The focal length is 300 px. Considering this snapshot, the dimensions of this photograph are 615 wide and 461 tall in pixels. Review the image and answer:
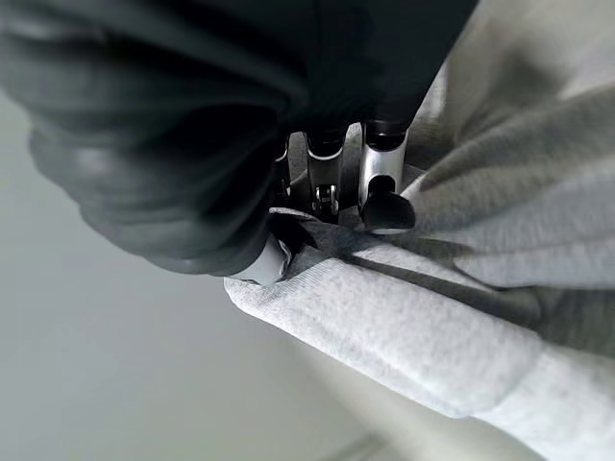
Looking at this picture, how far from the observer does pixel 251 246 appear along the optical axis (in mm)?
89

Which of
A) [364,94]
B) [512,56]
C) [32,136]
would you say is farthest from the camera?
[512,56]

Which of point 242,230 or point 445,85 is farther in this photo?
point 445,85

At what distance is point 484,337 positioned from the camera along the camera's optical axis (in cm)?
9.8

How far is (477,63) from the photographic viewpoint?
0.613ft

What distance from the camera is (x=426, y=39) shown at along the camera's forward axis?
2.49 inches

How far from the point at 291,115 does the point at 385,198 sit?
0.05 metres

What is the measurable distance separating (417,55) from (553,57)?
0.563ft

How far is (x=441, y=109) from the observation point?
18.8 cm

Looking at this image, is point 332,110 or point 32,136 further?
point 332,110

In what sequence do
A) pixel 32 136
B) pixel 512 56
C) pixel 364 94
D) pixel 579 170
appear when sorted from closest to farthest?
pixel 32 136, pixel 364 94, pixel 579 170, pixel 512 56

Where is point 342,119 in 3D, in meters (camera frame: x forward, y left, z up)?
(0.091, -0.015, 0.038)

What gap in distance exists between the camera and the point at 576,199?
0.12 m

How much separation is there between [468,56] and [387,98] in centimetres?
15.7

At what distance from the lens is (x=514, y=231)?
0.380ft

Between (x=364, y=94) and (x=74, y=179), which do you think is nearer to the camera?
(x=74, y=179)

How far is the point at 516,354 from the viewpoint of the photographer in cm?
9.5

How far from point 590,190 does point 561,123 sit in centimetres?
3.7

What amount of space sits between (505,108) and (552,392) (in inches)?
5.89

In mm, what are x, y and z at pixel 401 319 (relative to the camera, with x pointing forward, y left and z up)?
(102, -36, -25)

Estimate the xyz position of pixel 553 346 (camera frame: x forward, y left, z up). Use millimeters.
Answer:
(98, -84, -33)

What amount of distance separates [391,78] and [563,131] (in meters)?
0.11

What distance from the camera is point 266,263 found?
3.86 inches
